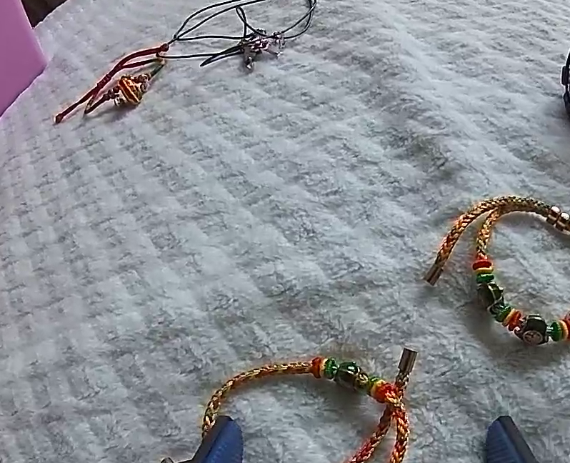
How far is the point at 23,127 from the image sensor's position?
12.58 inches

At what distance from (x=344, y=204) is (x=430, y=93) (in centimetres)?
7.6

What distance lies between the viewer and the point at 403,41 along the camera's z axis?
0.227 meters

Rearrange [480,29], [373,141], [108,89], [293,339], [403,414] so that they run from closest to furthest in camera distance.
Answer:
[403,414], [293,339], [373,141], [480,29], [108,89]

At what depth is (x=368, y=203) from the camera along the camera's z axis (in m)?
0.155

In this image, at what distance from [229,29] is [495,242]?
0.835 ft

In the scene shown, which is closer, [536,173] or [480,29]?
[536,173]

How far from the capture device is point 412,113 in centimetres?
18.1

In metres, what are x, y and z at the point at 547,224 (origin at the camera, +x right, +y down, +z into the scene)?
(0.088, -0.006, 0.131)

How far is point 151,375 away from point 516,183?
14.4 cm

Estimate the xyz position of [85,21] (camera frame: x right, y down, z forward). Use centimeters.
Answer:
(-26.0, -27.7, 47.5)

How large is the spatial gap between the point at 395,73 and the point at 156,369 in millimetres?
170

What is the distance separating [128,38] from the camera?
0.362m

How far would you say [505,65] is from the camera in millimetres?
202

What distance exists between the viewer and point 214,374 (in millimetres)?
128

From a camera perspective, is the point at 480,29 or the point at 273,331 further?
the point at 480,29

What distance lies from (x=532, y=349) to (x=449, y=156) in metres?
0.081

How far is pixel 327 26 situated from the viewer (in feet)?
0.853

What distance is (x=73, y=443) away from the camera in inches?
4.99

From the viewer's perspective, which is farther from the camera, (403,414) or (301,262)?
(301,262)

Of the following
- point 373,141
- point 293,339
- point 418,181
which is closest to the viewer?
point 293,339

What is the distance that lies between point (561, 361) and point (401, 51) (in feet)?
0.586

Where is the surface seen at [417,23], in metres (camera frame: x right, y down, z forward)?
(0.075, -0.134, 0.245)
